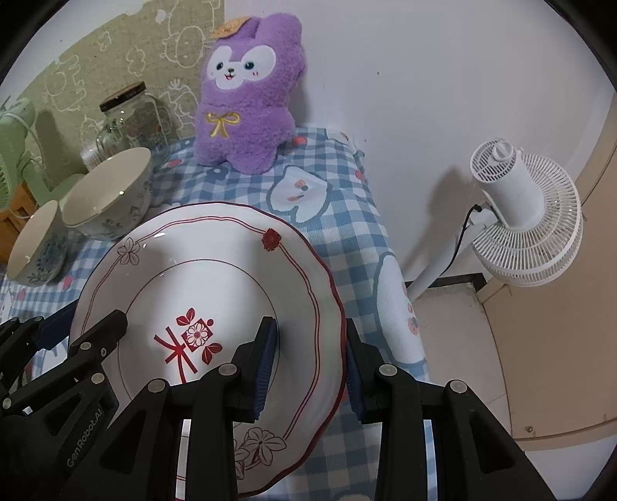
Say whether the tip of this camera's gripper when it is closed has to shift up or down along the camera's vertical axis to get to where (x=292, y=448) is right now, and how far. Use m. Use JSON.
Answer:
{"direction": "down", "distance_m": 0.038}

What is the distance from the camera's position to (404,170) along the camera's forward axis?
0.446 m

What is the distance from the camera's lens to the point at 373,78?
0.279 meters

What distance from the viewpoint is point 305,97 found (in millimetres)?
306

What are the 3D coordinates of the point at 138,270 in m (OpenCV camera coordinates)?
(-0.118, 0.004, 0.137)

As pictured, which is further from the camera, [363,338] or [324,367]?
[363,338]

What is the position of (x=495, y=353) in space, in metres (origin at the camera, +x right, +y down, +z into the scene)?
(0.937, 0.437, 0.839)

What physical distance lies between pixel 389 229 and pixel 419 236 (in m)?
0.120

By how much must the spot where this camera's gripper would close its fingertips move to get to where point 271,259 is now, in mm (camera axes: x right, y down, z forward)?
(-21, -40, 3)

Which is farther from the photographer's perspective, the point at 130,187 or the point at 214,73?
the point at 214,73

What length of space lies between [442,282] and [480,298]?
0.873 feet

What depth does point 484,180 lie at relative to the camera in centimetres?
27.3

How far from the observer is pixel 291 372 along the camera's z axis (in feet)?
0.345

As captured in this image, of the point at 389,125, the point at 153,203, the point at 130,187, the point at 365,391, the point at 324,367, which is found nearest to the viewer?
the point at 365,391

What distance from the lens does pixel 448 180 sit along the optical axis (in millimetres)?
472

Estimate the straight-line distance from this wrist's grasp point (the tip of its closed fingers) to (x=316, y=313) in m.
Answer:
0.026

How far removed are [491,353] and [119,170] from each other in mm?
1414

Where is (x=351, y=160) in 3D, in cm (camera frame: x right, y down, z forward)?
(6.2, -14.5, 30.3)

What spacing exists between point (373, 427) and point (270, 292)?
0.397 ft

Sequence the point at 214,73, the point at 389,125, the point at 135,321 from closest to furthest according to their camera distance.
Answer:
the point at 135,321 < the point at 214,73 < the point at 389,125

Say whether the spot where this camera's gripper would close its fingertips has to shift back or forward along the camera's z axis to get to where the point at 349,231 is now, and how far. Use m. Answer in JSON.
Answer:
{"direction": "forward", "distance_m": 0.091}

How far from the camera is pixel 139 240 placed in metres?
0.137

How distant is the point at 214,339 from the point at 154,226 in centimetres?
9.0

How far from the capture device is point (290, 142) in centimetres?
31.7

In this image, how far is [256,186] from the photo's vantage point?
260 mm

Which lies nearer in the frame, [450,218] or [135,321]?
[135,321]

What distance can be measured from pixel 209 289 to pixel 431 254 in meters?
0.794
